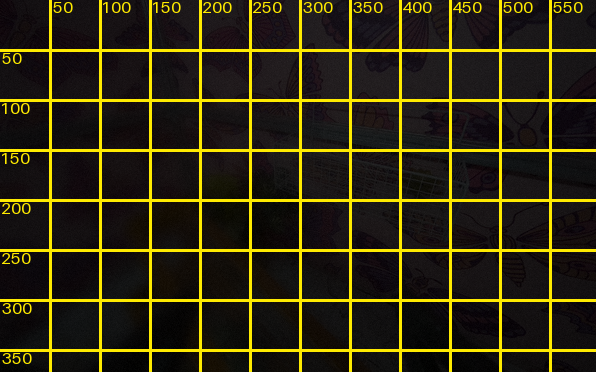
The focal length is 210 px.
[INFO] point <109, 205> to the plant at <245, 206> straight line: 44.2 centimeters
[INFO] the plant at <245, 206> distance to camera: 51.4 centimeters
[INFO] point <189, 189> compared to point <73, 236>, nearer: point <73, 236>
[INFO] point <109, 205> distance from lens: 62.2 centimeters
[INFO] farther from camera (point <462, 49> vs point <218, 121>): point <218, 121>
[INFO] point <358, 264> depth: 59.0 centimeters
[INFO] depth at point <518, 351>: 45.4 centimeters
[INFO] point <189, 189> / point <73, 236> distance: 34.4 centimeters
